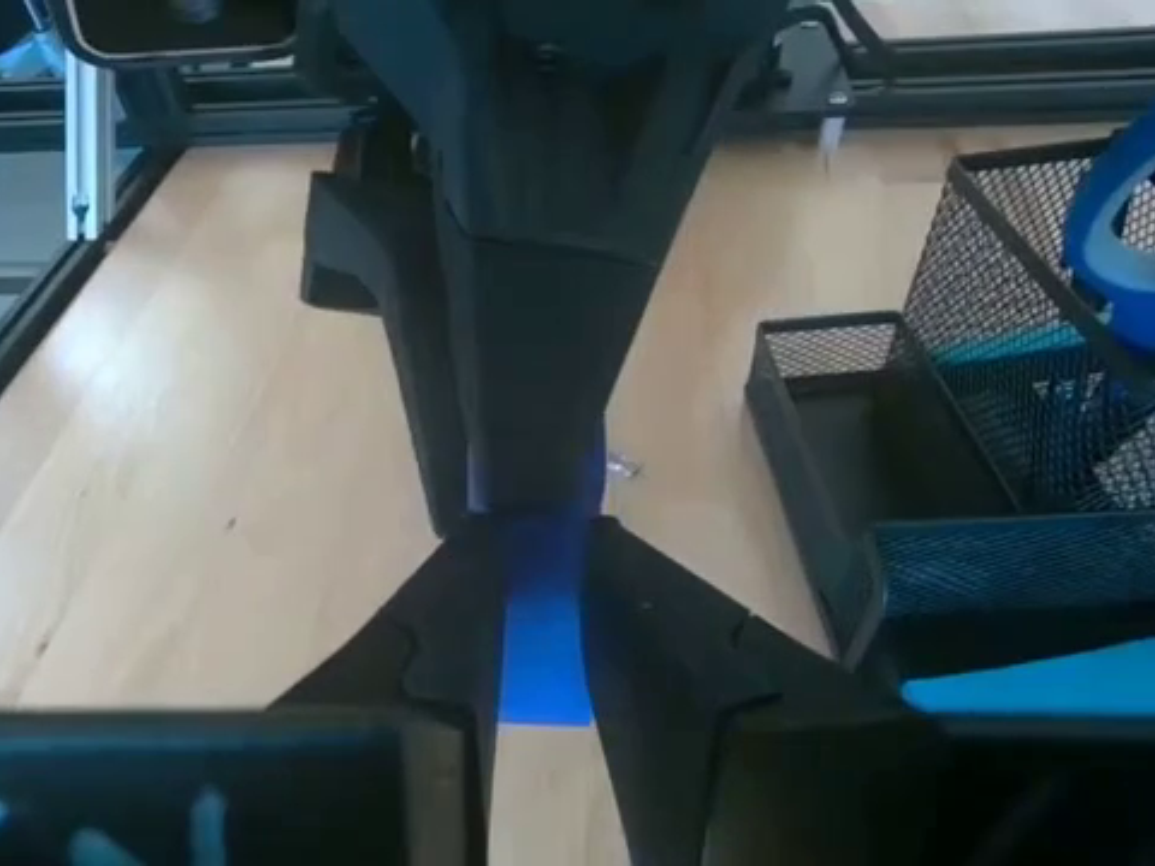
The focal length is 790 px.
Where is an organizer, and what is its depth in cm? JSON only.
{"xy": [1007, 460], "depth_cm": 24.3}
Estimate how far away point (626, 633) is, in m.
0.08
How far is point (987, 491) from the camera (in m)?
0.25
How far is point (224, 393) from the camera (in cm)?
35.6
